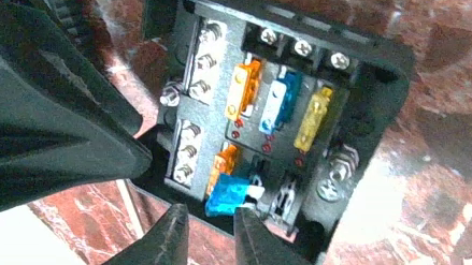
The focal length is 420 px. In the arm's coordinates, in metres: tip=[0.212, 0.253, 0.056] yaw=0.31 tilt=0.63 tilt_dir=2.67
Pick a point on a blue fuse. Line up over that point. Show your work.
Blue fuse: pixel (230, 190)
Where the gripper would land: (212, 197)
Gap right in the picture ≈ 0.006 m
Gap up in the picture ≈ 0.003 m
Picture right, in the arm's axes = (cos(yaw), sin(yaw)) = (cos(0.31), sin(0.31)) = (0.952, 0.305)
Picture up, in the arm's axes = (-sin(yaw), cos(yaw)) = (-0.305, 0.952)
Move = gap right × picture right + gap up × picture up = 0.006 × (0.952, 0.305) + 0.003 × (-0.305, 0.952) = (0.005, 0.005) m
New position = tip + move = (0.212, 0.253) + (0.005, 0.005) = (0.217, 0.258) m
Length of the move = √(0.005² + 0.005²) = 0.007 m
Lined up to begin with (within 0.02 m)? 0.007 < 0.02, so yes
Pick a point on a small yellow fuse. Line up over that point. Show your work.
Small yellow fuse: pixel (319, 101)
Where the gripper would land: (212, 197)
Gap right in the picture ≈ 0.035 m
Gap up in the picture ≈ 0.041 m
Picture right, in the arm's axes = (cos(yaw), sin(yaw)) = (cos(0.31), sin(0.31)) = (0.952, 0.305)
Picture up, in the arm's axes = (-sin(yaw), cos(yaw)) = (-0.305, 0.952)
Move = gap right × picture right + gap up × picture up = 0.035 × (0.952, 0.305) + 0.041 × (-0.305, 0.952) = (0.021, 0.050) m
New position = tip + move = (0.212, 0.253) + (0.021, 0.050) = (0.233, 0.303) m
Length of the move = √(0.021² + 0.050²) = 0.054 m
Lined up to begin with (within 0.02 m)? 0.054 ≥ 0.02, so no
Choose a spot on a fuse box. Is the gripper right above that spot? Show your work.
Fuse box: pixel (281, 99)
Where the gripper would land: (212, 197)
Gap right in the picture ≈ 0.023 m
Gap up in the picture ≈ 0.041 m
Picture right, in the arm's axes = (cos(yaw), sin(yaw)) = (cos(0.31), sin(0.31)) = (0.952, 0.305)
Picture up, in the arm's axes = (-sin(yaw), cos(yaw)) = (-0.305, 0.952)
Move = gap right × picture right + gap up × picture up = 0.023 × (0.952, 0.305) + 0.041 × (-0.305, 0.952) = (0.009, 0.046) m
New position = tip + move = (0.212, 0.253) + (0.009, 0.046) = (0.221, 0.299) m
Length of the move = √(0.009² + 0.046²) = 0.047 m
Lined up (within 0.02 m)? 0.047 ≥ 0.02, so no
